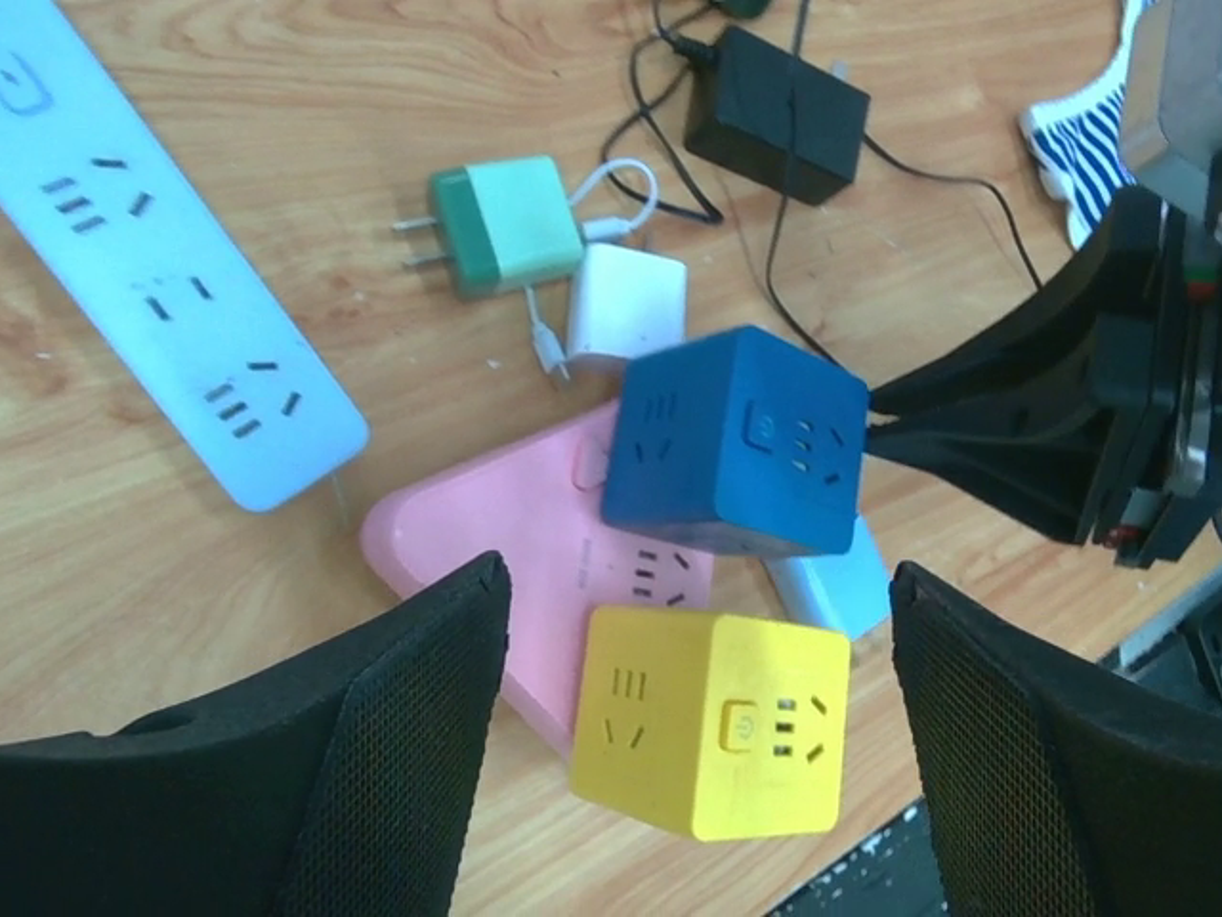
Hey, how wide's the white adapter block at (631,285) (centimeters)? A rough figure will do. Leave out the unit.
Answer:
4
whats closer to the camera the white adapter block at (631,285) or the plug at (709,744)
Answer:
plug
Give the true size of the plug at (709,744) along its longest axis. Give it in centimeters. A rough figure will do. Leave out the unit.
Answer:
8
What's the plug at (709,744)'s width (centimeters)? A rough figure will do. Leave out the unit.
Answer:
6
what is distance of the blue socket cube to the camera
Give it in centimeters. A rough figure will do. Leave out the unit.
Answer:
24
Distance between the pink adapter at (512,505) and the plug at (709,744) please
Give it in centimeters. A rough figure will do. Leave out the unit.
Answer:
10
